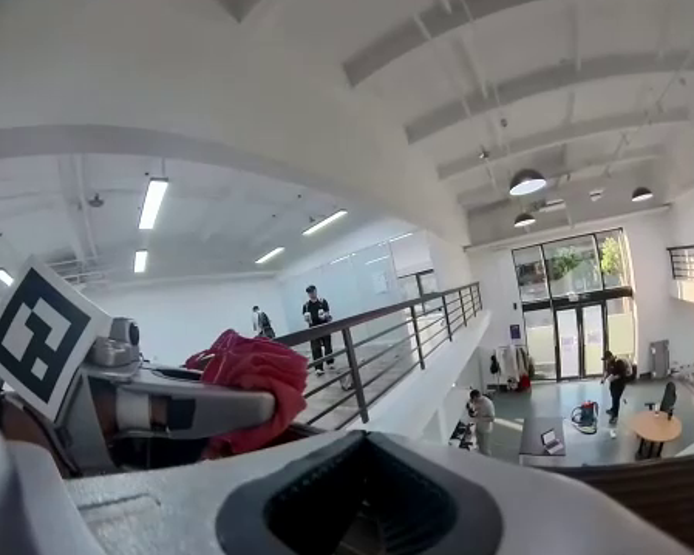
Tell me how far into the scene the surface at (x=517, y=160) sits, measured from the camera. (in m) Depth: 4.081 m.
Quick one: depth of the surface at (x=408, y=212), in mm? It's roughly 2994 mm from the lens.
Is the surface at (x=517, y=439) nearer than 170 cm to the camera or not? No
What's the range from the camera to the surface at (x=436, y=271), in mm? 4447 mm.
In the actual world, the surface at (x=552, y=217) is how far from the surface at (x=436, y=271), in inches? About 162.9 in apart.
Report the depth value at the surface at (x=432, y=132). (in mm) Depth: 3281 mm.
